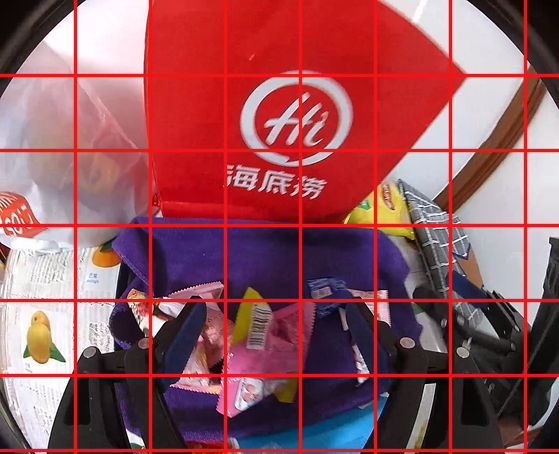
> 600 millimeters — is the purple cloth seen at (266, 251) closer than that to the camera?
yes
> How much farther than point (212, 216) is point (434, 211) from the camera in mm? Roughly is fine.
195 millimeters.
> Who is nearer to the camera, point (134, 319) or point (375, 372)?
That would be point (375, 372).
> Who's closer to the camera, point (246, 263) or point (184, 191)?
The nearer one is point (184, 191).
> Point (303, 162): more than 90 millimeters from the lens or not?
yes
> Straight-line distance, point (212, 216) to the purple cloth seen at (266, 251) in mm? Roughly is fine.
Estimated: 73 millimeters.
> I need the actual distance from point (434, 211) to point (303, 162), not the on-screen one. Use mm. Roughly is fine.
~434 millimeters
